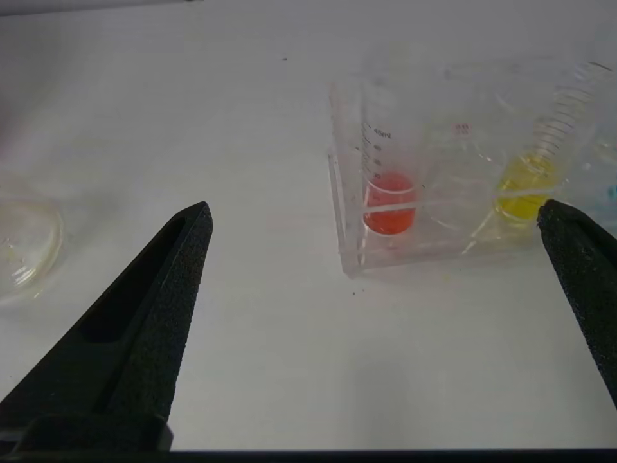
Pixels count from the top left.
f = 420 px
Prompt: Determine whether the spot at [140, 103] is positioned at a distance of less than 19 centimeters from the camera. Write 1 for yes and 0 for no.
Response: 0

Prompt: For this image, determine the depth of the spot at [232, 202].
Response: Roughly 27.4 centimeters from the viewpoint.

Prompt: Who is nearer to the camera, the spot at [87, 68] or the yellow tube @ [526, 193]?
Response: The yellow tube @ [526, 193] is nearer the lens.

